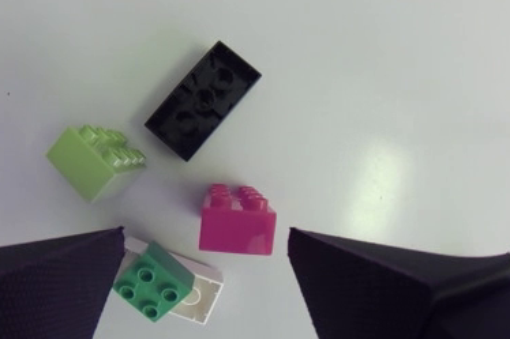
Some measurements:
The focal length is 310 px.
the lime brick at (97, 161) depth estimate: 0.127 m
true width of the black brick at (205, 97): 0.032 m
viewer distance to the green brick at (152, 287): 0.148 m
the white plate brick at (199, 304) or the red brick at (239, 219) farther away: the white plate brick
